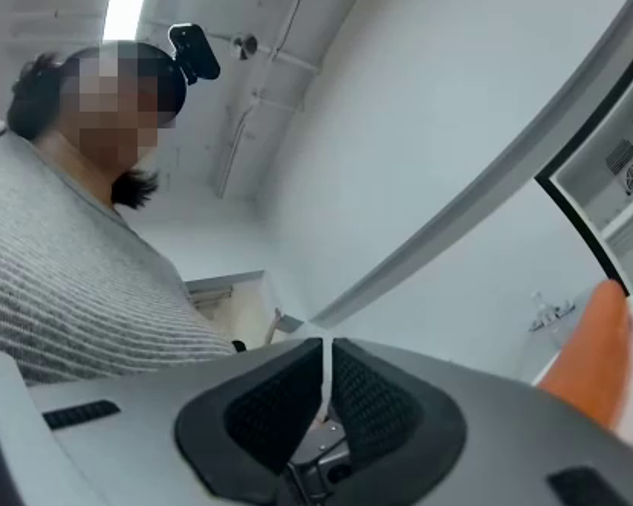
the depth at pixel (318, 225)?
1.83 m

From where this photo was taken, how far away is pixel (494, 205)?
0.99 m

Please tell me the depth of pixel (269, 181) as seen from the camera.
2.28 m

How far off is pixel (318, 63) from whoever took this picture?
1.46 m

